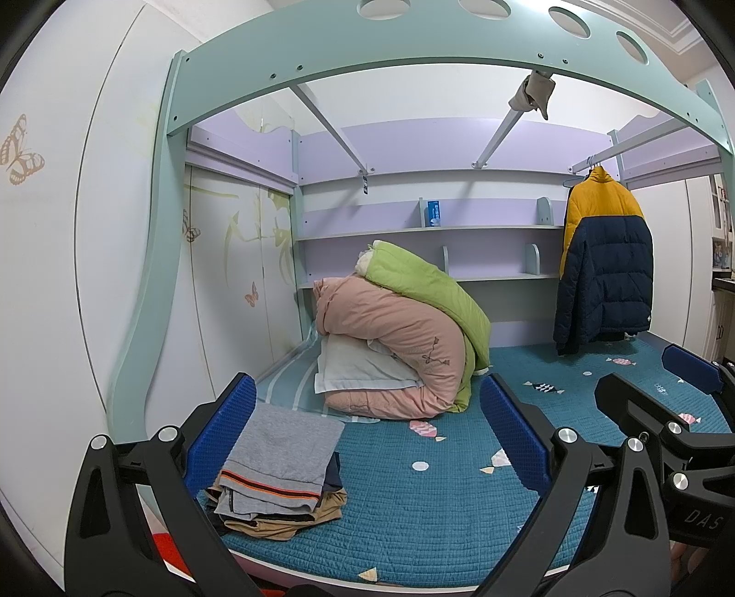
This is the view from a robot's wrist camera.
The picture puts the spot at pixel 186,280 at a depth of 0.718 m.
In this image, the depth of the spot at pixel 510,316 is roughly 1.381 m.
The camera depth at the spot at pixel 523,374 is 1.071 m.
